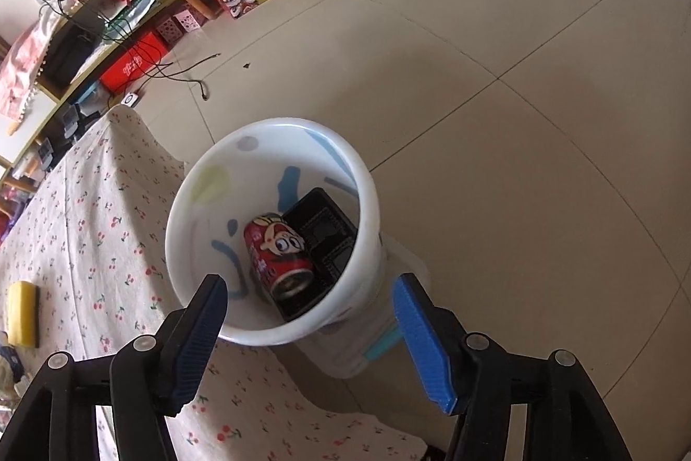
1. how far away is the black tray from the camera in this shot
The camera is 349 mm from the black tray.
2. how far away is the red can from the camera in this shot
The camera is 307 mm from the red can.
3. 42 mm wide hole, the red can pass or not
no
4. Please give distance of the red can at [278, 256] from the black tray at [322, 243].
62 mm or so.
